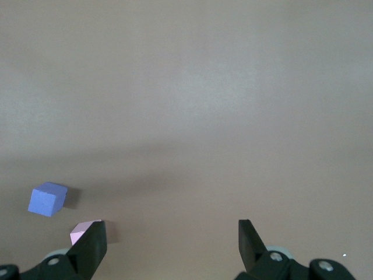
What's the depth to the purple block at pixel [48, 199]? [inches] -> 21.6 in, roughly.
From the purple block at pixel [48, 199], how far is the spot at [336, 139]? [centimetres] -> Roughly 78.0 cm in a straight line.
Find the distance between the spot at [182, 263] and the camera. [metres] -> About 0.658 m.
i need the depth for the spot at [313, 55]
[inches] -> About 23.5 in.
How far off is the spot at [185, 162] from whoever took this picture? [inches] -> About 24.4 in.
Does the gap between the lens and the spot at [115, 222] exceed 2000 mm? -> No.
